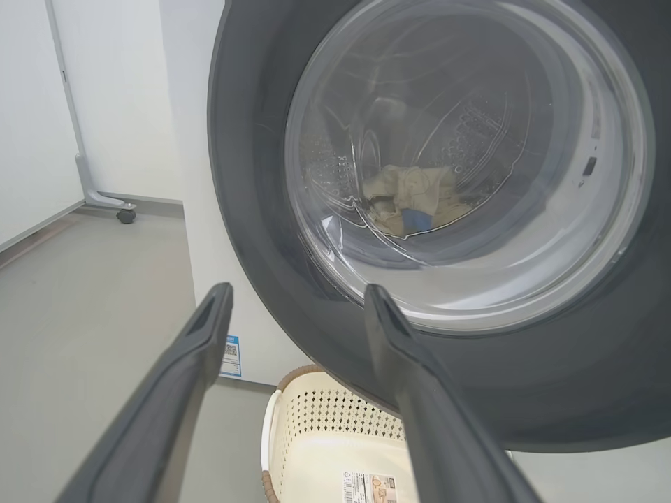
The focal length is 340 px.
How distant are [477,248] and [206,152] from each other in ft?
1.21

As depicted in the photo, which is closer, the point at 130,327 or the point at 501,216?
the point at 501,216

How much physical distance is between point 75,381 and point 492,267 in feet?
2.55

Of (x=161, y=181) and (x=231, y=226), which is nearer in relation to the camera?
(x=231, y=226)

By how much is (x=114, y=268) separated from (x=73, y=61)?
675 mm

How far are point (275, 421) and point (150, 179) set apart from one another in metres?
1.03

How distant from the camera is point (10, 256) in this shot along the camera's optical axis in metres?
0.94

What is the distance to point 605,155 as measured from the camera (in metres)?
0.39

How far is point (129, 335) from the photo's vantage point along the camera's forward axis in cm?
74.0

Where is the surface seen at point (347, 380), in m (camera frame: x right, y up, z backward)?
(0.012, -0.146, -0.394)

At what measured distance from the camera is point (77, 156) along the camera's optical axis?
110.2 centimetres

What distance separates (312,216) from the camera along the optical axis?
44.1 cm

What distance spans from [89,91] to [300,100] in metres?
1.06

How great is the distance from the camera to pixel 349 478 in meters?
0.54

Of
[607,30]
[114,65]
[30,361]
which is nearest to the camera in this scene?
[607,30]

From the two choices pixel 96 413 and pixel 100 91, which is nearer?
pixel 96 413

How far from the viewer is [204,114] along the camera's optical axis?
380mm

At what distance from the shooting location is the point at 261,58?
326 millimetres

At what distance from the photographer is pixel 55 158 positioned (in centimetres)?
101.8

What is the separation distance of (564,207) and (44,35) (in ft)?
4.43

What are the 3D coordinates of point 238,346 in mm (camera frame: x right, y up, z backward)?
(-166, -165, -580)

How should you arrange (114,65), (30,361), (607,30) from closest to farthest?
(607,30)
(30,361)
(114,65)

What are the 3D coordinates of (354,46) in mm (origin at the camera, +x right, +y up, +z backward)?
(20, 218, -361)
